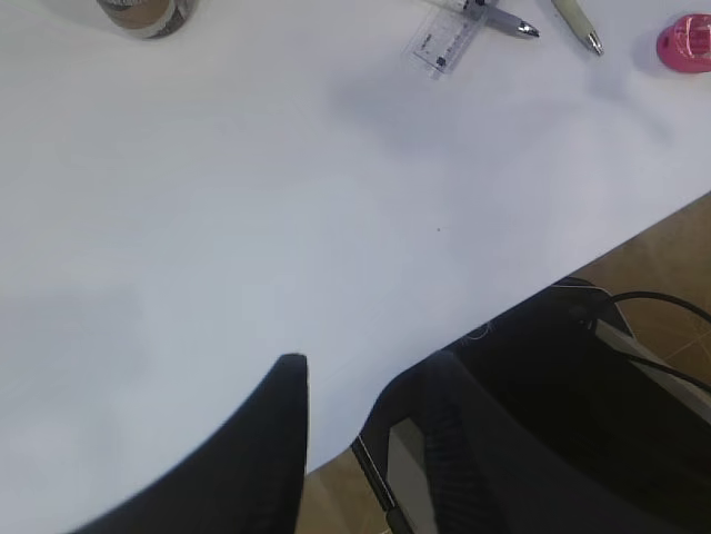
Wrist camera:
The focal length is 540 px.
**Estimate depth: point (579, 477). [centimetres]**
7

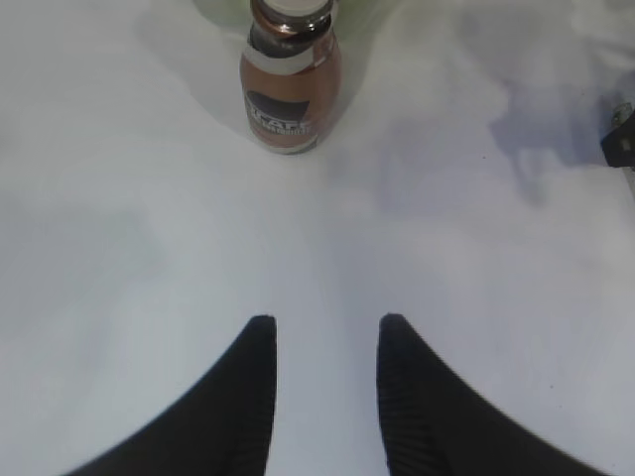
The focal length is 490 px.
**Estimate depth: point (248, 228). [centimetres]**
33

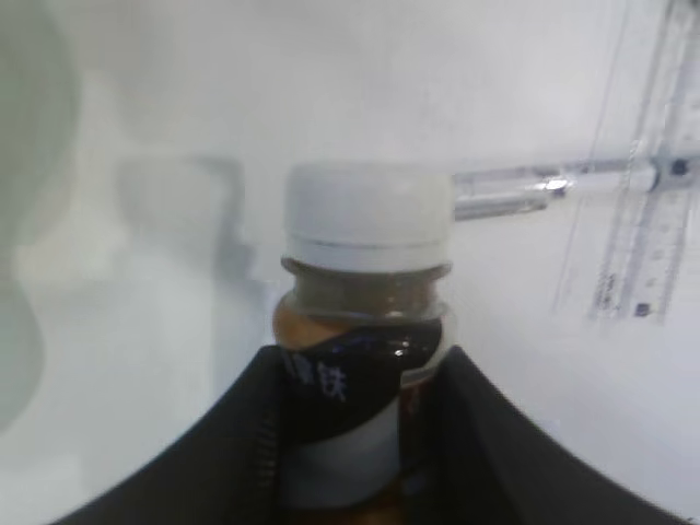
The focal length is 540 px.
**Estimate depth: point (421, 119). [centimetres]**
18

